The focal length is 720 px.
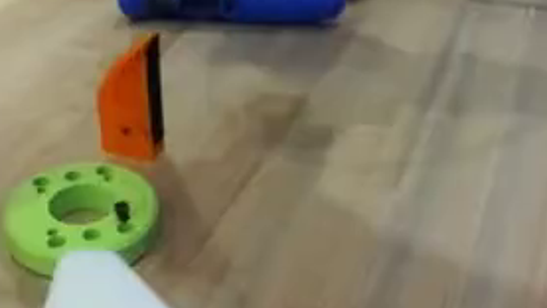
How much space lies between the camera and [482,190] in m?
0.478

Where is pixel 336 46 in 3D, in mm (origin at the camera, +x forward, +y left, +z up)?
(641, -55, 95)

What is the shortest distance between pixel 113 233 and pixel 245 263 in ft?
0.252

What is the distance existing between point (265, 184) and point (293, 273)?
0.083 meters

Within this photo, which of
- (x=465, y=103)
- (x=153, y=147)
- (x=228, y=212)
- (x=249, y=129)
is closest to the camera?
(x=228, y=212)

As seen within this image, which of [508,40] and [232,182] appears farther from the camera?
[508,40]

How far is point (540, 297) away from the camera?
40.1 centimetres

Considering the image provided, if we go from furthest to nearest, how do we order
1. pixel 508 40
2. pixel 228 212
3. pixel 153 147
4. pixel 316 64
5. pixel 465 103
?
pixel 508 40 → pixel 316 64 → pixel 465 103 → pixel 153 147 → pixel 228 212

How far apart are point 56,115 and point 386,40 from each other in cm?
30.1

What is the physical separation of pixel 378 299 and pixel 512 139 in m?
0.203

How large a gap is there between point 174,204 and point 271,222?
63 millimetres

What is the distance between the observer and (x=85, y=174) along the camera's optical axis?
43.8 centimetres

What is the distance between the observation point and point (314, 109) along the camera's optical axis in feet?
1.817

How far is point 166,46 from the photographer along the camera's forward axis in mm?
628

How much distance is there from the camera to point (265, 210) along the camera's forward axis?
0.450m

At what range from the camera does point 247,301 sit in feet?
1.268

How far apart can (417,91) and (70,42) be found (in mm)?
301

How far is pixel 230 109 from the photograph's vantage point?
548mm

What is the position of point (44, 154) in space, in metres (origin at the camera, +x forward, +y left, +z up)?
(0.489, 0.158, -0.001)

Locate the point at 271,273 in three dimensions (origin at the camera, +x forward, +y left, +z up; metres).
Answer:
(0.406, 0.001, -0.068)

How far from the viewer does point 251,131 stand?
52.4 cm

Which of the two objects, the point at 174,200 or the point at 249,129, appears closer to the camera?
the point at 174,200

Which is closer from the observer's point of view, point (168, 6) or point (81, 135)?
point (81, 135)
